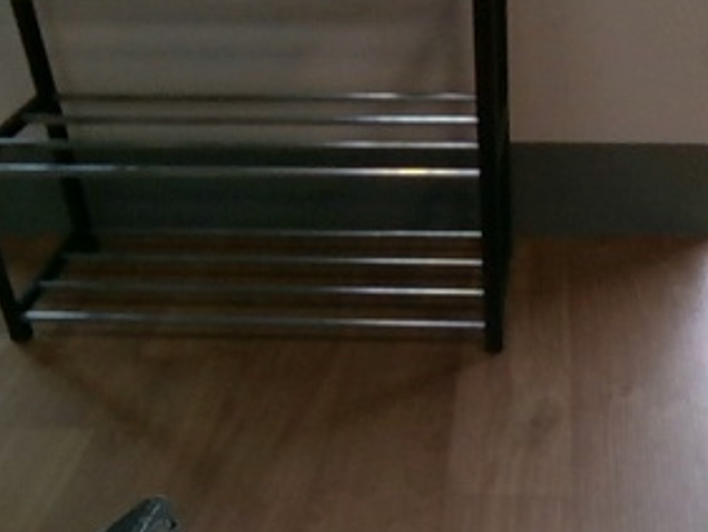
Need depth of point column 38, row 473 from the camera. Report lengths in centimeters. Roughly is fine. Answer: Roughly 89 centimeters
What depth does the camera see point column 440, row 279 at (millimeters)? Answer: Roughly 1111 millimeters
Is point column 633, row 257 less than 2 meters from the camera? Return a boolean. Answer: True
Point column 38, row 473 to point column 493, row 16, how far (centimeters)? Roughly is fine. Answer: Roughly 55 centimeters
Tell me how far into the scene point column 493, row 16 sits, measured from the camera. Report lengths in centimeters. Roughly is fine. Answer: Roughly 85 centimeters
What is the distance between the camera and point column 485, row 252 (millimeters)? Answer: Roughly 959 millimeters
